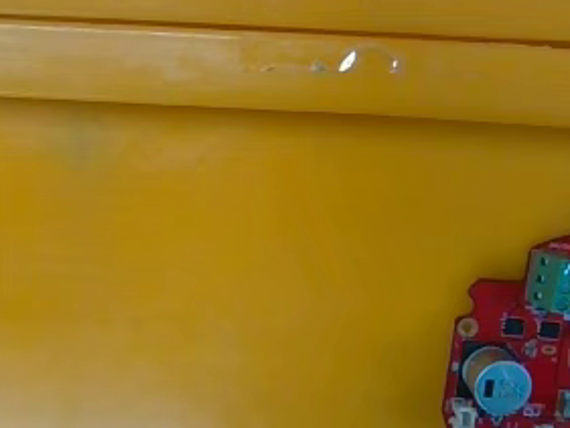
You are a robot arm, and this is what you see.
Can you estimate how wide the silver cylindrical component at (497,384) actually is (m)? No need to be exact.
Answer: Looks like 0.02 meters.
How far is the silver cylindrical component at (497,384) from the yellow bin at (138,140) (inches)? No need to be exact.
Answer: Estimated: 5 inches.
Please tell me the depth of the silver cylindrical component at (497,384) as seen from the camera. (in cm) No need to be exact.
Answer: It's roughly 23 centimeters from the lens.
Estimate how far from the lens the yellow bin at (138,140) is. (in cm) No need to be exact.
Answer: 23 centimeters or so.
